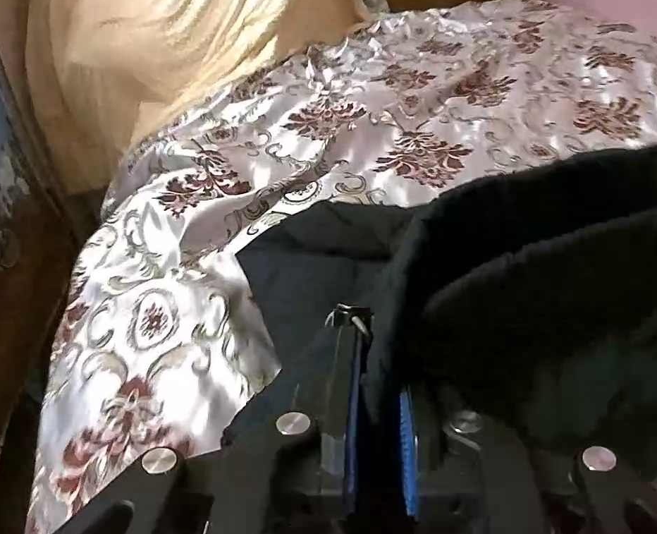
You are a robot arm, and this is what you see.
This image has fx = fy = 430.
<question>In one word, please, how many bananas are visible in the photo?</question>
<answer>Zero</answer>
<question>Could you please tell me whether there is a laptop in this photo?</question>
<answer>No, there is no laptop in view.</answer>
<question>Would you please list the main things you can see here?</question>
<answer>Patterned satin bedspread, dark fabric item, yellowish cloth, black gripper</answer>
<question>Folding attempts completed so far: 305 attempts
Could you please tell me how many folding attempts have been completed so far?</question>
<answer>So far, 305 folding attempts have been completed.</answer>
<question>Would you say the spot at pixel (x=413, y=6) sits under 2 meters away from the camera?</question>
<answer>Yep.</answer>
